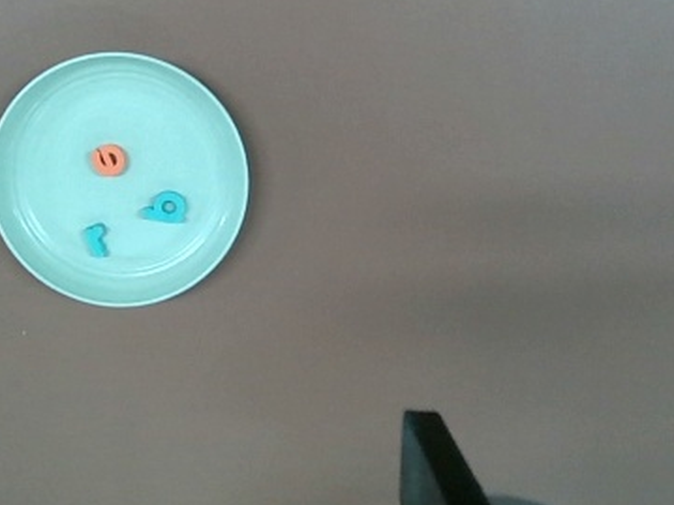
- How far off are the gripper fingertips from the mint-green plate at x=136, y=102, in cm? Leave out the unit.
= 42
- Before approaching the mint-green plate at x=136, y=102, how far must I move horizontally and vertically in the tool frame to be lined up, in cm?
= left by 7; up by 6
